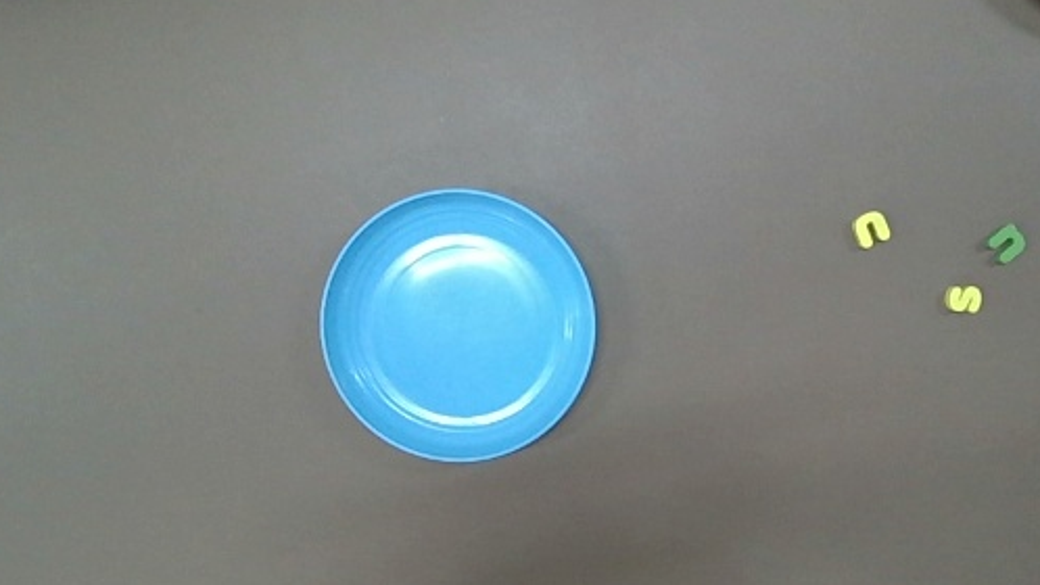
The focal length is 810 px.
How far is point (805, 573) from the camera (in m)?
0.633
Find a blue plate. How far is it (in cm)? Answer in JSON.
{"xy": [458, 308], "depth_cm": 59.9}
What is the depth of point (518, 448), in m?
0.593
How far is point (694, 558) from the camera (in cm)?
63.0
